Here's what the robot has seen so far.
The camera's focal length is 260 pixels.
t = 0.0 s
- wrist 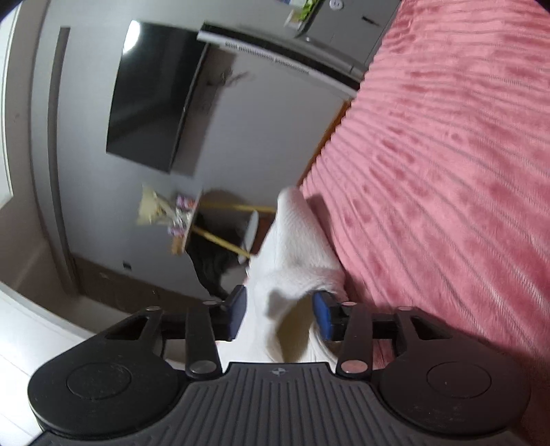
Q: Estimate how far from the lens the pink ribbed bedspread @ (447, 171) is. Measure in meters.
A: 0.10 metres.
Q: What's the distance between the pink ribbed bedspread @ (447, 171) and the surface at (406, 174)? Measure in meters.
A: 0.03 metres.
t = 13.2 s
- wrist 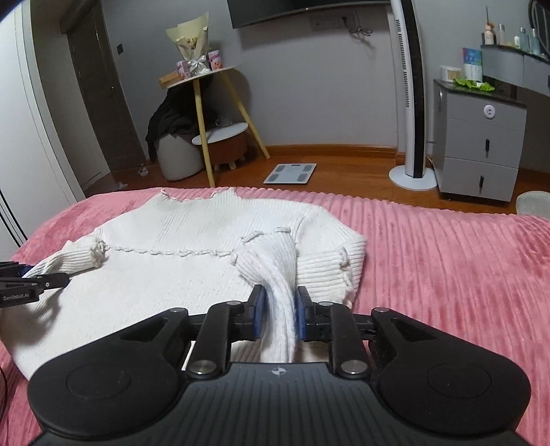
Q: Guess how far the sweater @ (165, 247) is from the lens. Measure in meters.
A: 0.23 metres.
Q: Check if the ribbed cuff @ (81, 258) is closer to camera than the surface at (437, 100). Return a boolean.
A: True
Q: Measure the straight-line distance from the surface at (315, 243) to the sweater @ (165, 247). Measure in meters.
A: 0.14 metres.
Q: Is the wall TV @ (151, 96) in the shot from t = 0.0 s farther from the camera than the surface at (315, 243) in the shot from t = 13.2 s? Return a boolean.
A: True
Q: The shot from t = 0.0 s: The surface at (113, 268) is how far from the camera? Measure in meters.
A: 2.40 metres.
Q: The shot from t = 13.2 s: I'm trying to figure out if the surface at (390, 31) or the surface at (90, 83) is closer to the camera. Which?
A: The surface at (390, 31).
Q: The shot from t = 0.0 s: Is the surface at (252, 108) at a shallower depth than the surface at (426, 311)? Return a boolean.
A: False
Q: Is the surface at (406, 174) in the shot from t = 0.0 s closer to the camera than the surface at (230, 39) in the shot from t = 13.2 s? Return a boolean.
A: True
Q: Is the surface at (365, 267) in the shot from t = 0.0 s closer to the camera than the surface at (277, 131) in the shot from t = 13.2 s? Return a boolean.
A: True
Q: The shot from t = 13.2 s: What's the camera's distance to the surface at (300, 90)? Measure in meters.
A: 1.46 metres.
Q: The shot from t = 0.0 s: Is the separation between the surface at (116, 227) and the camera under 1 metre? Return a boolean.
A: False
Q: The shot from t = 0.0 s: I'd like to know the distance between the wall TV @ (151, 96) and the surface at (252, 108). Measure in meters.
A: 0.66 metres.
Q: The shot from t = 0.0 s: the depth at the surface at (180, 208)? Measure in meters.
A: 1.65 metres.
